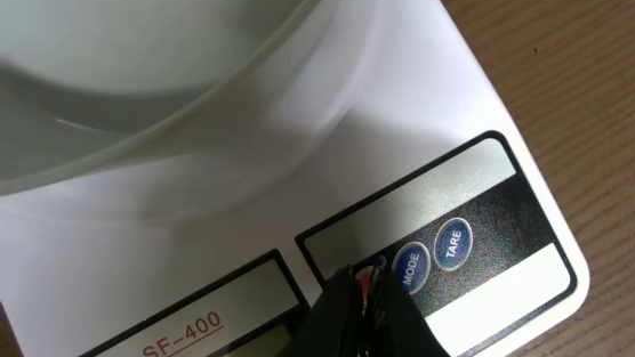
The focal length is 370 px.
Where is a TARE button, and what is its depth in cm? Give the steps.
Location: (452, 244)
Edge pixels: (453, 218), (453, 270)
Apparent size = 270 - 218 = 52 px
Physical size ≈ 1.5 cm
Depth = focal length * physical size / apparent size = 370 * 1.5 / 52 = 10.7 cm
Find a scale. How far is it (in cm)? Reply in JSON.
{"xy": [419, 191], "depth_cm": 10.8}
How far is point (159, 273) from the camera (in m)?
0.10
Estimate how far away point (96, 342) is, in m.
0.10
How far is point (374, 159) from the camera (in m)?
0.11
